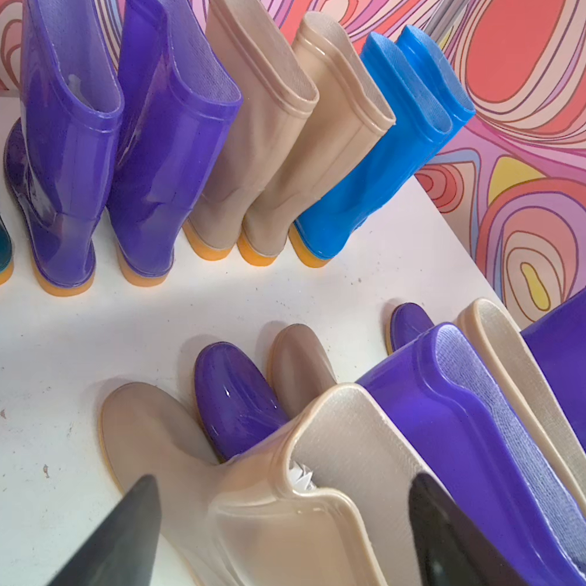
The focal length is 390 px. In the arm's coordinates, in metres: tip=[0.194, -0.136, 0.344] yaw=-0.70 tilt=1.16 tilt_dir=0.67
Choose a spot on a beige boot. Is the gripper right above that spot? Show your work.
Beige boot: pixel (346, 582)
Where the gripper would land: (123, 564)
Error right in the image ≈ 0.072 m
Error up in the image ≈ -0.015 m
Image right, in the arm's axes = (cos(yaw), sin(yaw)) = (cos(-0.70), sin(-0.70)) = (0.765, -0.644)
Image up, in the arm's axes = (-sin(yaw), cos(yaw)) = (0.644, 0.765)
Move = error right × image right + error up × image up = 0.072 × (0.765, -0.644) + (-0.015) × (0.644, 0.765) = (0.045, -0.058) m
New position = tip + move = (0.194, -0.136) + (0.045, -0.058) = (0.239, -0.194) m
Distance to move = √(0.045² + (-0.058)²) = 0.073 m
Lined up (within 0.02 m)? 0.073 ≥ 0.02, so no
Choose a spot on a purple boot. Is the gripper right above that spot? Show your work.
Purple boot: pixel (183, 96)
Where the gripper would land: (123, 564)
Error right in the image ≈ -0.046 m (measured parallel to the ground, though from here the point appears right of the landing spot)
Error up in the image ≈ 0.240 m
Image right, in the arm's axes = (cos(yaw), sin(yaw)) = (cos(-0.70), sin(-0.70)) = (0.765, -0.644)
Image up, in the arm's axes = (-sin(yaw), cos(yaw)) = (0.644, 0.765)
Move = error right × image right + error up × image up = -0.046 × (0.765, -0.644) + 0.240 × (0.644, 0.765) = (0.119, 0.213) m
New position = tip + move = (0.194, -0.136) + (0.119, 0.213) = (0.313, 0.077) m
Distance to move = √(0.119² + 0.213²) = 0.244 m
Lined up (within 0.02 m)? 0.244 ≥ 0.02, so no
